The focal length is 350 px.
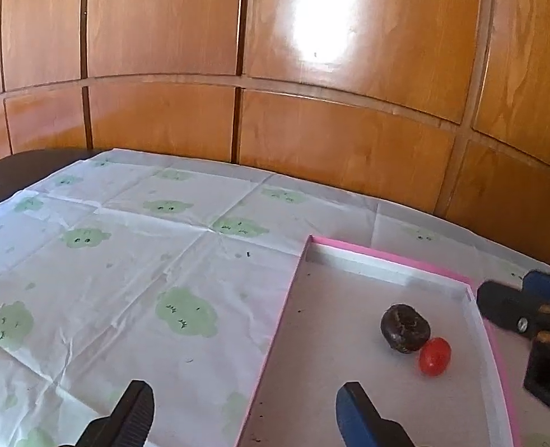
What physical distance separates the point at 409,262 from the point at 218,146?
438 millimetres

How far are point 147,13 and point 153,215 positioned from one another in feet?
1.480

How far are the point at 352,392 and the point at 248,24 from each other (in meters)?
0.602

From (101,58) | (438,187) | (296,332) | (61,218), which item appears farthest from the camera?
(101,58)

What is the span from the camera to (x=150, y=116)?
667mm

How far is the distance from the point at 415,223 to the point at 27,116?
99.7cm

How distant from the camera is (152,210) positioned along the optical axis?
44.2 cm

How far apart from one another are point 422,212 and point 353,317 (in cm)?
33.4

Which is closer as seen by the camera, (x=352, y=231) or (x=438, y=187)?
(x=352, y=231)

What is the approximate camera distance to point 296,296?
0.309m

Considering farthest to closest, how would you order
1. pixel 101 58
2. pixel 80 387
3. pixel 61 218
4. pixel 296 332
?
pixel 101 58 > pixel 61 218 > pixel 296 332 > pixel 80 387

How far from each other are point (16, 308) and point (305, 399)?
0.910ft

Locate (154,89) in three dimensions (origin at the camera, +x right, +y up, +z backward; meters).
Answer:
(-0.234, 0.283, -0.638)

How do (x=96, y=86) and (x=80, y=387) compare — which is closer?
(x=80, y=387)

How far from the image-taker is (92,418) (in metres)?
0.175

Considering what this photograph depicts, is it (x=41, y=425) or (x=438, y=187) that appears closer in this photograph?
(x=41, y=425)

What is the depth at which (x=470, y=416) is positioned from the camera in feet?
0.682

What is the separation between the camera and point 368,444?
0.246ft

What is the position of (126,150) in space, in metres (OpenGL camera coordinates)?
(-0.312, 0.168, -0.687)

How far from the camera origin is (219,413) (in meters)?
0.198

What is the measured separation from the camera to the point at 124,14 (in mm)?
575

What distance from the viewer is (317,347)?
0.257 metres

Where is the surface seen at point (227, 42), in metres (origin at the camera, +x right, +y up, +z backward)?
(-0.077, 0.333, -0.559)
